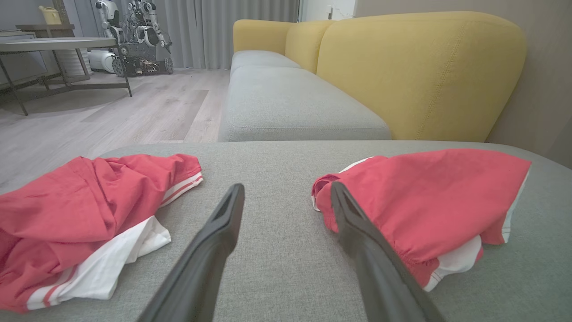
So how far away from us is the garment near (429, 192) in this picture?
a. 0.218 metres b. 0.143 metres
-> a
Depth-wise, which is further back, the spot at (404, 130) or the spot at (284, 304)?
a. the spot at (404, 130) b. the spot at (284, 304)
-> a
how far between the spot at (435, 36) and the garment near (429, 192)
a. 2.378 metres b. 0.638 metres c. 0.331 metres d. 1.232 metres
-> b
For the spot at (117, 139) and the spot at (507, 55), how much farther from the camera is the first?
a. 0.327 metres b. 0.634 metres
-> b
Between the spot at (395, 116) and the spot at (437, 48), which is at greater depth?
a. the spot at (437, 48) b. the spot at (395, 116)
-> b
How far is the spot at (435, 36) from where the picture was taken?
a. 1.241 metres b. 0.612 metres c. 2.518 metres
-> b
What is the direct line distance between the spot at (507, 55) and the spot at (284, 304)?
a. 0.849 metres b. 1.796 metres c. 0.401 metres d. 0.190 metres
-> a
